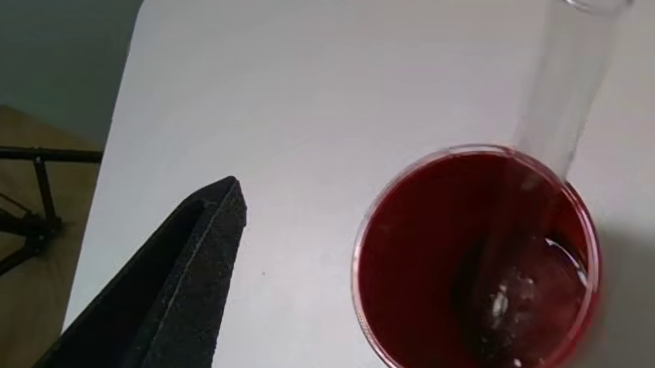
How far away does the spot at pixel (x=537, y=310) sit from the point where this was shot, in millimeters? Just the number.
264
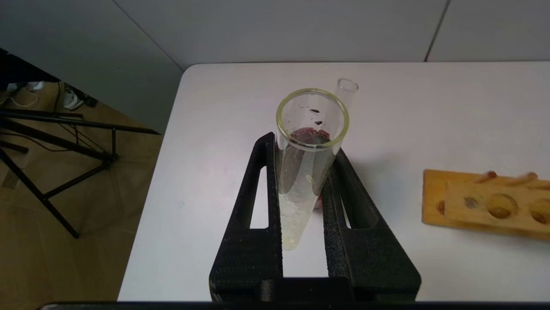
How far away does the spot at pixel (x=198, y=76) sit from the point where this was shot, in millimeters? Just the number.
489
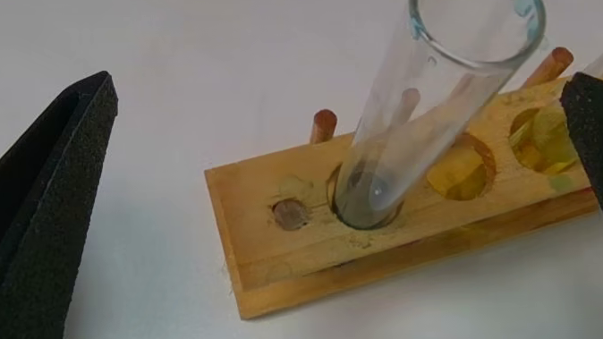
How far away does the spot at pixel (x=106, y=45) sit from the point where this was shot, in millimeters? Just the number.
284
